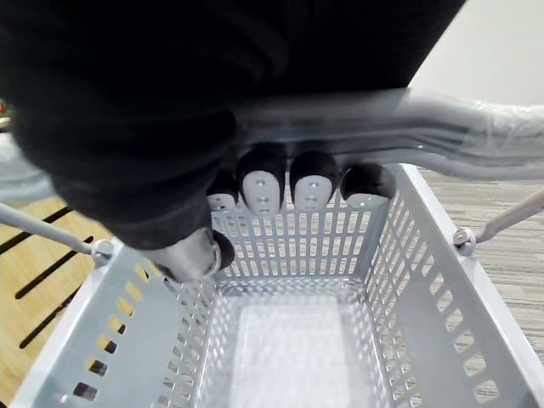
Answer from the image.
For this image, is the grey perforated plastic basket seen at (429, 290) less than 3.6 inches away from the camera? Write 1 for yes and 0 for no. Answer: 0
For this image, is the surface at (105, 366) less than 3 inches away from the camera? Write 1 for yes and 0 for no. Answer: 0
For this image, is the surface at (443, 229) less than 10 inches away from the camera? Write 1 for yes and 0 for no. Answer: 1
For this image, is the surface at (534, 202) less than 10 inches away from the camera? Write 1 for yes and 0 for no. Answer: 1
